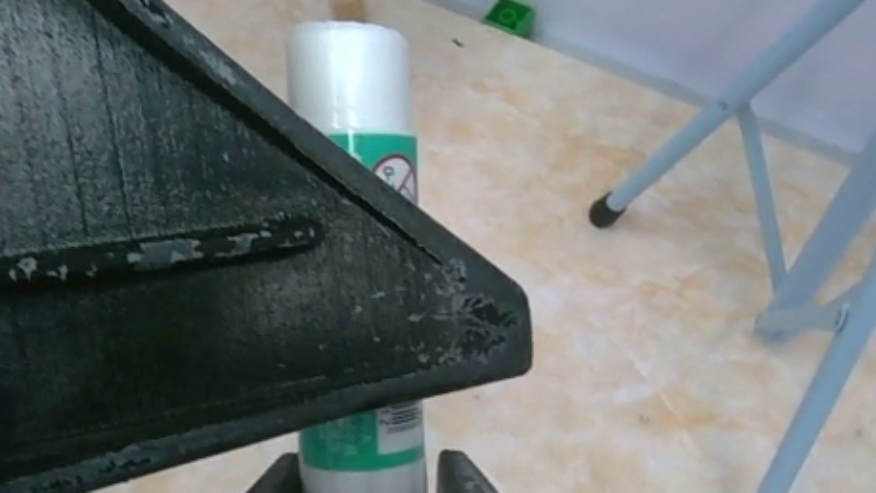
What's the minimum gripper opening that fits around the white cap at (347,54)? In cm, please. roughly 1.6 cm
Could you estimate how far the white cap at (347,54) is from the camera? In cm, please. roughly 11.1 cm
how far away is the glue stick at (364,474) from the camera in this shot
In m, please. roughly 0.119 m
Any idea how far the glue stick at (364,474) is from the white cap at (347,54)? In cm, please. roughly 5.8 cm
